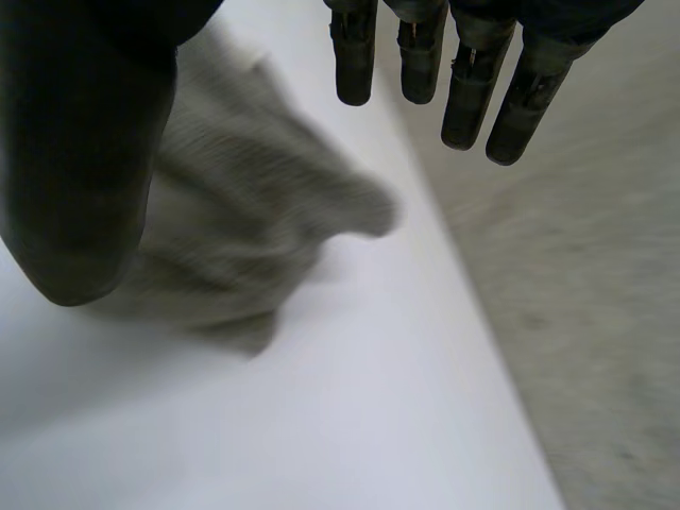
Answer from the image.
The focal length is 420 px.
(1) what depth is the surface at (641, 188) at
Solution: 544 mm
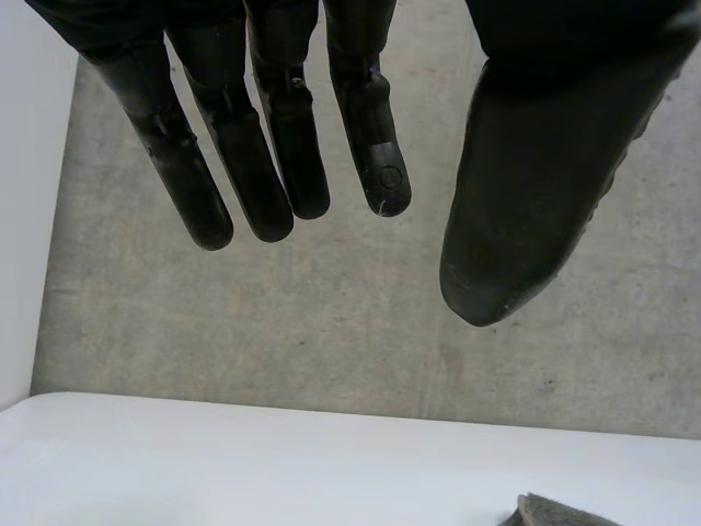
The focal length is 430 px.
(2) what depth is the surface at (219, 404) at
Solution: 619 mm
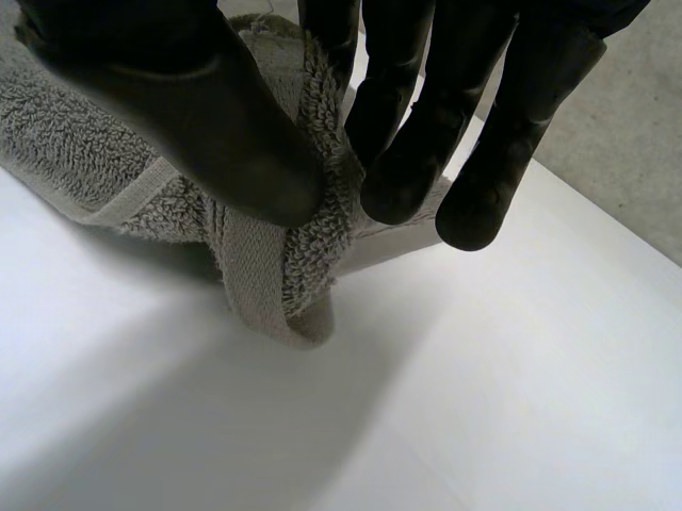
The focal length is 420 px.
(3) what depth is the surface at (530, 401) at
Solution: 216 mm
